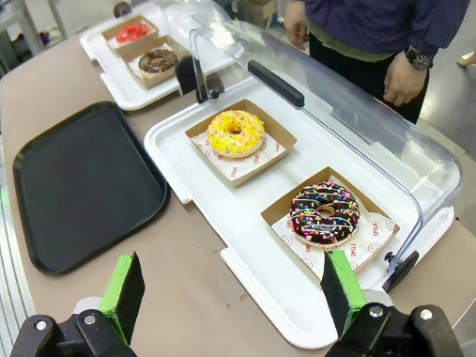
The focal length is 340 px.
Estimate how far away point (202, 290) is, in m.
0.444
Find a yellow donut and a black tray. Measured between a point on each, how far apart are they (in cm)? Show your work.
Yellow donut: pixel (236, 131), depth ≈ 58.5 cm
Black tray: pixel (89, 185), depth ≈ 58.9 cm
Gap in the image plane ≈ 29.0 cm
Depth gap = 58.9 − 58.5 = 0.4 cm
Total distance = √(gap in the image plane² + depth gap²) = √(29.0² + 0.4²) = 29.0 cm
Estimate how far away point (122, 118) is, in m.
0.686
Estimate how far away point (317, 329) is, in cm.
37.0
